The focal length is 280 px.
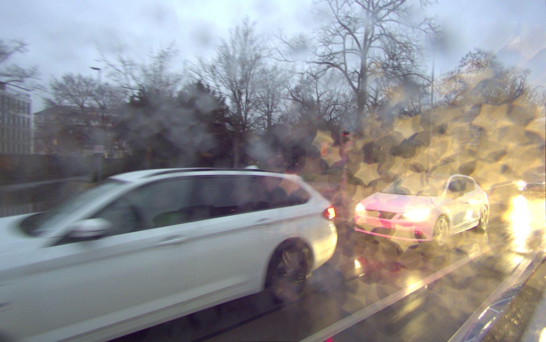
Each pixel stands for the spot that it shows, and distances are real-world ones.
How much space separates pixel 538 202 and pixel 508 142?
25569mm

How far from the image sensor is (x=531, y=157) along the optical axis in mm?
46877

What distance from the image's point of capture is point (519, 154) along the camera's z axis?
40.2 meters

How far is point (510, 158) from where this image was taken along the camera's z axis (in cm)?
3653

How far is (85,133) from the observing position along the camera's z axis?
2178 inches

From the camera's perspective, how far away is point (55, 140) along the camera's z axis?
43650mm

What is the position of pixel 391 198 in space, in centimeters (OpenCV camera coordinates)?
(265, 64, 614)

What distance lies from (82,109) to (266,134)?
1550 inches

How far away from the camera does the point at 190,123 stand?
2990 cm

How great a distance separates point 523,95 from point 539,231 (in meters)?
32.6

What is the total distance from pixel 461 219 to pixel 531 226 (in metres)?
3.07

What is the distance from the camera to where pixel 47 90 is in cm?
2650

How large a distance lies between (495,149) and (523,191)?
24470 millimetres

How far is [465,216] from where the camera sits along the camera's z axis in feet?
20.1

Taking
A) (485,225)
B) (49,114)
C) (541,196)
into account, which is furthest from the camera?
(49,114)

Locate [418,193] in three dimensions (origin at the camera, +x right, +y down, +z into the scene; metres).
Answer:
(3.24, 0.54, 6.12)

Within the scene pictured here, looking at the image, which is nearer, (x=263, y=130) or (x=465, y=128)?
(x=465, y=128)

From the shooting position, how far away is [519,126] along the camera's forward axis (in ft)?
119

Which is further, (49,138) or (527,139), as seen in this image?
(49,138)

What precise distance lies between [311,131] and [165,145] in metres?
28.7

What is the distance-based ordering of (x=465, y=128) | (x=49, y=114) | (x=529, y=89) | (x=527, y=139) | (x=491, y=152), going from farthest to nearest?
1. (x=49, y=114)
2. (x=527, y=139)
3. (x=491, y=152)
4. (x=529, y=89)
5. (x=465, y=128)

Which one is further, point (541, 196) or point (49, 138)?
point (49, 138)

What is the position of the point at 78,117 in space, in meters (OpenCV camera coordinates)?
(-35.72, -8.94, 52.75)
